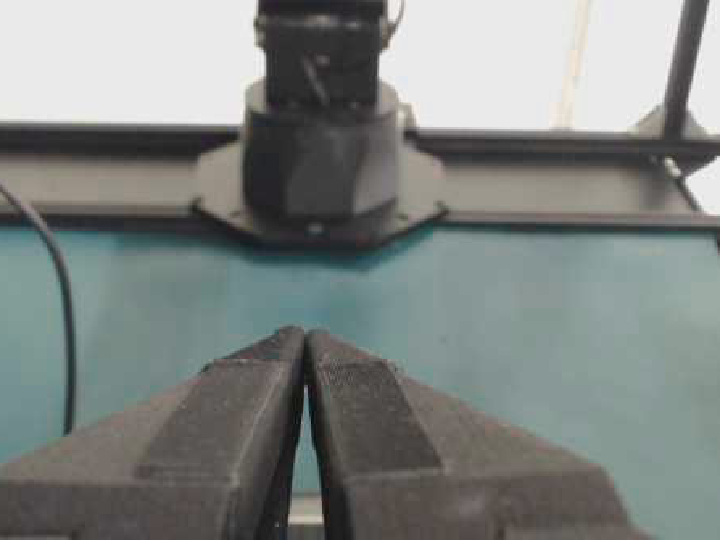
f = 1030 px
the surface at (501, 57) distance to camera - 1.06 m
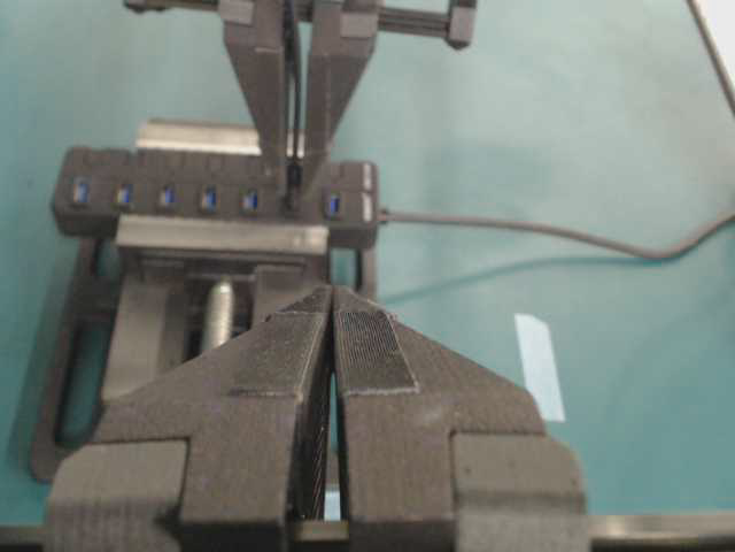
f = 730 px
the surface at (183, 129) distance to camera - 0.39 m
